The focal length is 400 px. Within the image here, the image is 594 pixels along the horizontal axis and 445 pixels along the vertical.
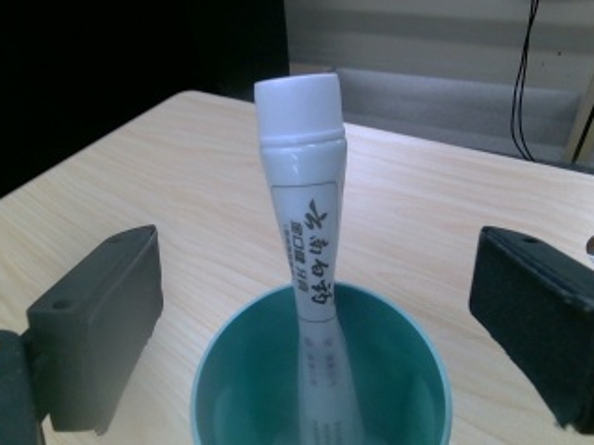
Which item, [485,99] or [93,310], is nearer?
[93,310]

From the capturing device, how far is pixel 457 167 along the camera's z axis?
1.216 feet

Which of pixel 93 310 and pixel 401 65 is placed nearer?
pixel 93 310

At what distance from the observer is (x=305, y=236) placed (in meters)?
0.121

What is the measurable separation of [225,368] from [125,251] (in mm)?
94

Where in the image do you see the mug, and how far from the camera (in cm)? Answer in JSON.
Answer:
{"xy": [208, 390], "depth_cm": 14.8}

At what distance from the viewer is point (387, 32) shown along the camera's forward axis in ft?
4.506

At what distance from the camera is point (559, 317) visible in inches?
2.82

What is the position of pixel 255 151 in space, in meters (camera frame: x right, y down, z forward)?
(-0.046, -0.079, 0.442)

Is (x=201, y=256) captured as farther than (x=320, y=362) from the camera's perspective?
Yes

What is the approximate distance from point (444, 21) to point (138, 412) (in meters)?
1.363

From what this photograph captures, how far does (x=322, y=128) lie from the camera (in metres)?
0.117

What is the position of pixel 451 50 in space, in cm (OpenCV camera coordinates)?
(49.1, -54.6, 129.7)

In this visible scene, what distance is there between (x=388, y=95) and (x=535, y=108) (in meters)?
0.491

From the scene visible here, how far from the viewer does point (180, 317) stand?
0.286 metres

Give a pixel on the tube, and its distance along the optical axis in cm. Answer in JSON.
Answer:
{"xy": [309, 214], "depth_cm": 12.0}

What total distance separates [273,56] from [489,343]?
46.75 inches

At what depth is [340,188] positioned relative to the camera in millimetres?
125

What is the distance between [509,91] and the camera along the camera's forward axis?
128.5cm
